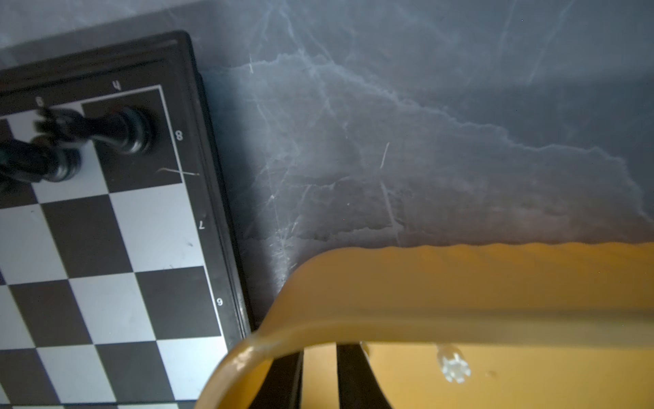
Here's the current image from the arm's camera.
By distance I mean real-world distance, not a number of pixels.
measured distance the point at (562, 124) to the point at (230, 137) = 0.146 metres
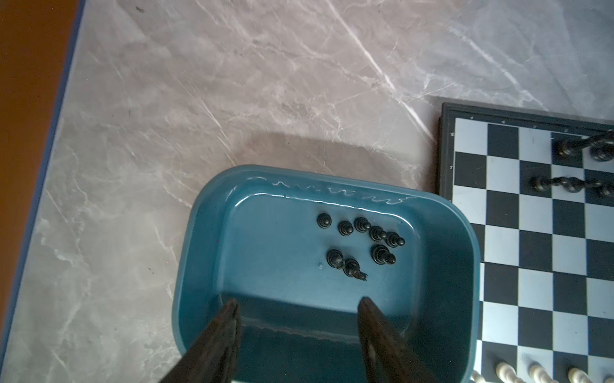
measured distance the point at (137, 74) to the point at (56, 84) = 0.095 metres
